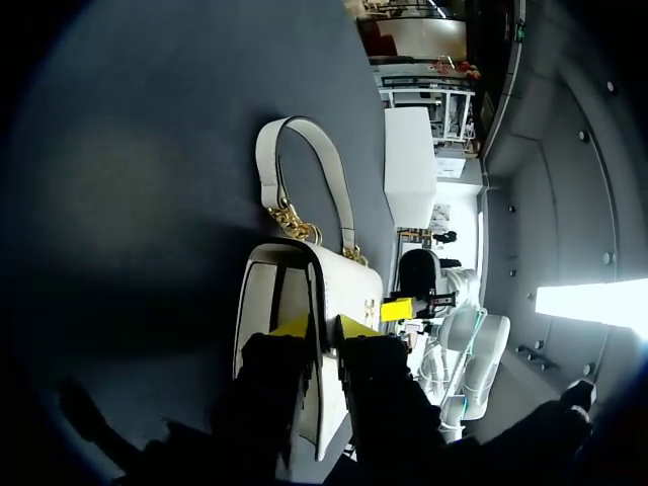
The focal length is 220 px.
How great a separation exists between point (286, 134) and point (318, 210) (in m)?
0.082

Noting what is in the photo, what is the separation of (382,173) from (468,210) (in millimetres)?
5246

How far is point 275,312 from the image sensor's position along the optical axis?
0.119 meters

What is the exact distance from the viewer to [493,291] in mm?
3496

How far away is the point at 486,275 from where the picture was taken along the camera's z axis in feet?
12.449

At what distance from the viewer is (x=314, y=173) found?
19.5 centimetres

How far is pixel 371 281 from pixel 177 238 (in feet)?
0.526

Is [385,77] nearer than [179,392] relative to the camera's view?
No

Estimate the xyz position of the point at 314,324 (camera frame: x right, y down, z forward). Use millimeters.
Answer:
(-4, 41, 100)

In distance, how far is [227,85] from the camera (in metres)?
0.090

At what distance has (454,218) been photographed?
458.6cm

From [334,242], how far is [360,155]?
0.590 ft

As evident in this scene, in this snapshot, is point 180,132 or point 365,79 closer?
point 180,132

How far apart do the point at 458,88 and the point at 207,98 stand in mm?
3277

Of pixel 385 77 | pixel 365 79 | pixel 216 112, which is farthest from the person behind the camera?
pixel 385 77

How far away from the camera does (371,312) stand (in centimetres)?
19.0

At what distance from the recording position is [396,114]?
0.596 meters

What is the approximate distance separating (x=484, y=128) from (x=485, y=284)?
336.7 cm

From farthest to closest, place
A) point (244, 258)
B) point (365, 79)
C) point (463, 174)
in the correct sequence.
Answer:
point (463, 174) → point (365, 79) → point (244, 258)

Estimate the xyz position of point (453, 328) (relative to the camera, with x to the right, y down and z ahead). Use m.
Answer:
(0.279, 0.187, 0.373)

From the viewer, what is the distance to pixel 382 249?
0.579 meters

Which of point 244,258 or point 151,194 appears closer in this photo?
point 151,194

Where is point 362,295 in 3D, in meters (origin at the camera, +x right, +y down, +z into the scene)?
(0.031, 0.043, 0.166)
